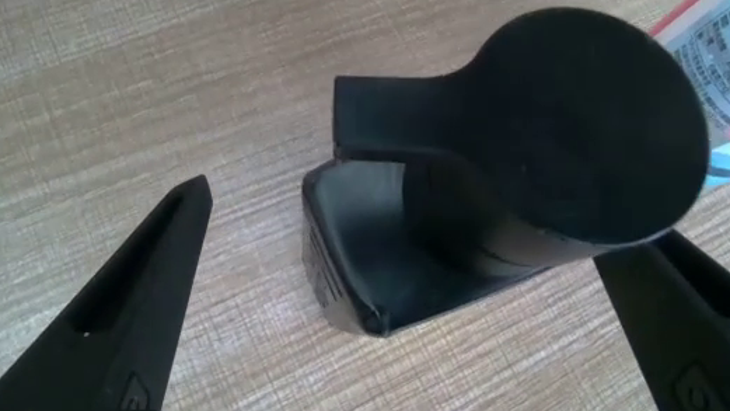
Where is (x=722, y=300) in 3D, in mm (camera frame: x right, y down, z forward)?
(61, 16, 79)

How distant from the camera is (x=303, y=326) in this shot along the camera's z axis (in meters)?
0.168

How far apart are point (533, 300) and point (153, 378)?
0.149 m

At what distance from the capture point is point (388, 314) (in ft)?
0.272

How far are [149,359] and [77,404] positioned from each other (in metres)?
0.018

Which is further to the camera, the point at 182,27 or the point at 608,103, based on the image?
the point at 182,27

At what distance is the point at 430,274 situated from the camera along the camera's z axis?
8.6 cm

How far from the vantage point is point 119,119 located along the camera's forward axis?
178 millimetres

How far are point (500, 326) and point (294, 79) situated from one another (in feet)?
0.434

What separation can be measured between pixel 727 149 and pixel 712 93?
16 millimetres

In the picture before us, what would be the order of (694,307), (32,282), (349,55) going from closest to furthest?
(694,307), (32,282), (349,55)

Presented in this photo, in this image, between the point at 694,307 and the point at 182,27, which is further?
the point at 182,27

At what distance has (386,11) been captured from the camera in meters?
0.208

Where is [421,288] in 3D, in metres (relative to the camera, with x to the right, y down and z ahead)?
(0.010, 0.015, 0.085)

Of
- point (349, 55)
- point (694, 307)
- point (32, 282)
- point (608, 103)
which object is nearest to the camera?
point (608, 103)

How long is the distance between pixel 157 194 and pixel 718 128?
18.3 cm

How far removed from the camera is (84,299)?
0.247ft

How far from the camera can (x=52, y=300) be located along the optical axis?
15.8 cm

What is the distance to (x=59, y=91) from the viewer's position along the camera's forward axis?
17.7 cm

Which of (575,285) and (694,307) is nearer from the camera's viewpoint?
(694,307)

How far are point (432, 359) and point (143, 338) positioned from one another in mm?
121

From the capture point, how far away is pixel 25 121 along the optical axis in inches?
6.80

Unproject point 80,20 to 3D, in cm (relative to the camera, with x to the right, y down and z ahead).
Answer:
(-12.0, -7.8, 18.7)
